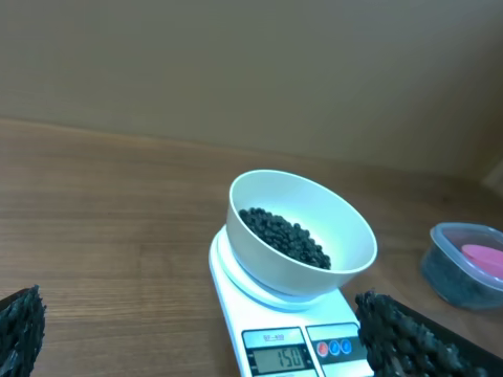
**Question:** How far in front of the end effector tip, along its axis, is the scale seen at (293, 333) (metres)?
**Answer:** 0.169 metres

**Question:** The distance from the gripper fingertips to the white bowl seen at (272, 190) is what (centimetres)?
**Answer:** 35.6 centimetres

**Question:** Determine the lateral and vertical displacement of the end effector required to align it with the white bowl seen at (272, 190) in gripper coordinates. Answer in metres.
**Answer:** 0.082 metres right / 0.122 metres down

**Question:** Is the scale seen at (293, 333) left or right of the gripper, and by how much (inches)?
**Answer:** 3.3 inches right

